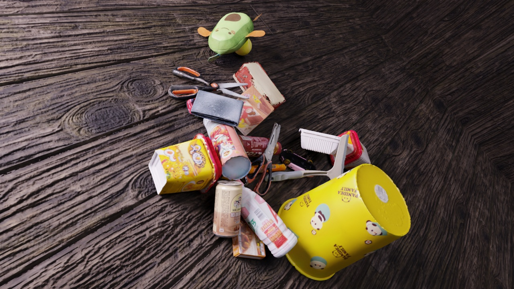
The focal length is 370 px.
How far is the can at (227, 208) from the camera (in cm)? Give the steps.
Opposite edges: (229, 180), (225, 237)
Real span across the line of sight ~ 12.5 cm
Span in pixels = sqrt((229 - 225)**2 + (237 - 180)**2) = 57 px
Depth = focal length * real span / span in pixels = 370 * 12.5 / 57 = 81.1 cm
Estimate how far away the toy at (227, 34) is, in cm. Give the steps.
Opposite edges: (201, 35), (260, 14)
Real span across the line of sight ~ 19.8 cm
Span in pixels = sqrt((260 - 201)**2 + (35 - 14)**2) = 63 px
Depth = focal length * real span / span in pixels = 370 * 19.8 / 63 = 116.3 cm
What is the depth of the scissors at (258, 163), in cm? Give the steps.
Opposite edges: (278, 123), (253, 191)
Real span across the line of sight ~ 19.2 cm
Span in pixels = sqrt((278 - 253)**2 + (191 - 123)**2) = 72 px
Depth = focal length * real span / span in pixels = 370 * 19.2 / 72 = 98.7 cm
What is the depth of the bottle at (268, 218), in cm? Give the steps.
Opposite edges: (242, 187), (293, 247)
Real span across the line of sight ~ 18.2 cm
Span in pixels = sqrt((293 - 242)**2 + (247 - 187)**2) = 79 px
Depth = focal length * real span / span in pixels = 370 * 18.2 / 79 = 85.2 cm
